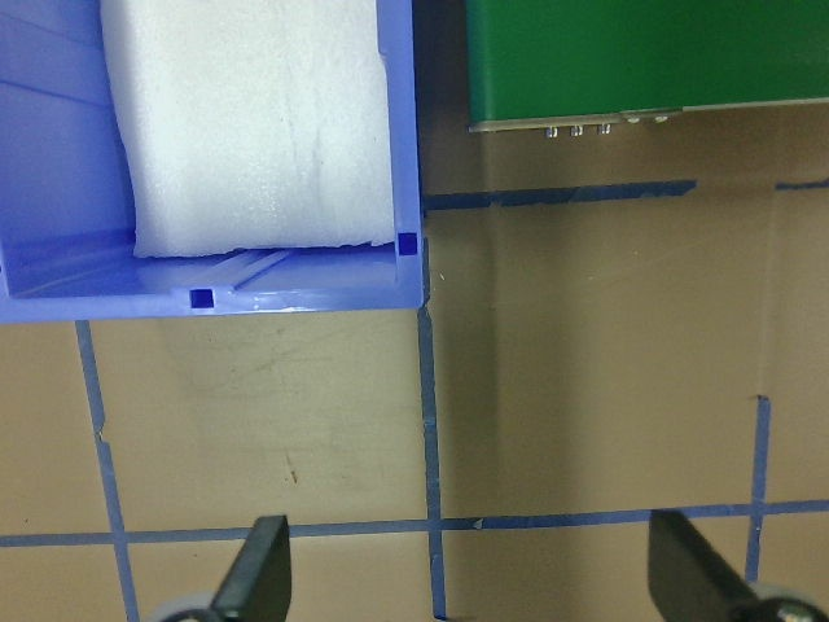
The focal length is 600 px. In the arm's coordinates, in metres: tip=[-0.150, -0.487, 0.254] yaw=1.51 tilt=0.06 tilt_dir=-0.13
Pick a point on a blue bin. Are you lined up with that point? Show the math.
Blue bin: pixel (70, 266)
Going straight down, the gripper lands at: (439, 331)
Offset right in the picture: about -0.199 m
Offset up in the picture: about 0.059 m
Picture right, in the arm's axes = (cos(yaw), sin(yaw)) = (cos(1.51), sin(1.51)) = (0.061, 0.998)
Picture up, in the arm's axes = (-sin(yaw), cos(yaw)) = (-0.998, 0.061)
Move = offset right * picture right + offset up * picture up = -0.199 * (0.061, 0.998) + 0.059 * (-0.998, 0.061) = (-0.071, -0.195) m
Goal = tip + move = (-0.150, -0.487) + (-0.071, -0.195) = (-0.221, -0.682) m
Length of the move = sqrt((-0.071)^2 + (-0.195)^2) = 0.208 m
Lined up (within 0.02 m)? 0.208 >= 0.02, so no
